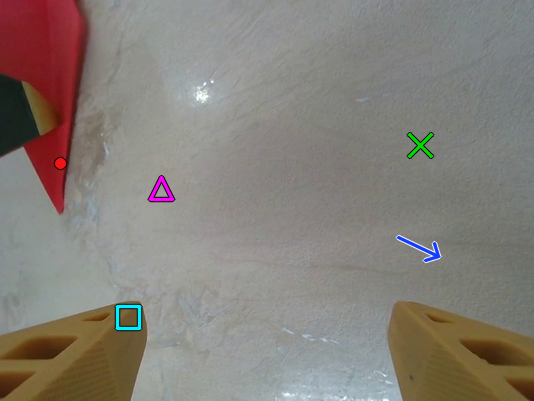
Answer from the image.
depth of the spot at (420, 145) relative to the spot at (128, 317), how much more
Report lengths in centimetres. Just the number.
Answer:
3.8
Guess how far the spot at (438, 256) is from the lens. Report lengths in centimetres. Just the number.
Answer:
11.9
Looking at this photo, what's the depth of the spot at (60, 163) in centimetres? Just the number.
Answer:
24.7
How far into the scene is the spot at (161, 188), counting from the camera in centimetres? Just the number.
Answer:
19.4
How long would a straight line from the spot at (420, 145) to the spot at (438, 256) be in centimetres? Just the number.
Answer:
4.1
